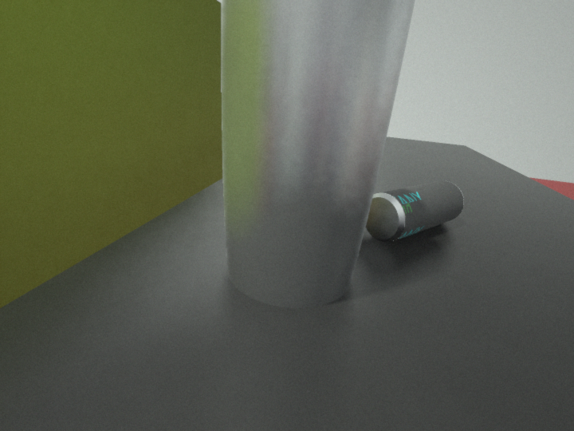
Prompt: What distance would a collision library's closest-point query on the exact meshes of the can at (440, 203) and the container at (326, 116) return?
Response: about 0.058 m

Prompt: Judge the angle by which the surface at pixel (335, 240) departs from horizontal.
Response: about 87 deg

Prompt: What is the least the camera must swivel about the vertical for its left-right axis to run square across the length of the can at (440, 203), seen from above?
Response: about 51 deg

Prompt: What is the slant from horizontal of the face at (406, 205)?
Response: about 44 deg

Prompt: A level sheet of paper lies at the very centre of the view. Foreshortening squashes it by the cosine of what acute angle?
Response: about 68 deg

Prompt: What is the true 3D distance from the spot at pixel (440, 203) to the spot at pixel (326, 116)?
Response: about 0.238 m

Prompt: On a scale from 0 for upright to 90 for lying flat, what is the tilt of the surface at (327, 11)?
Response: about 0 deg

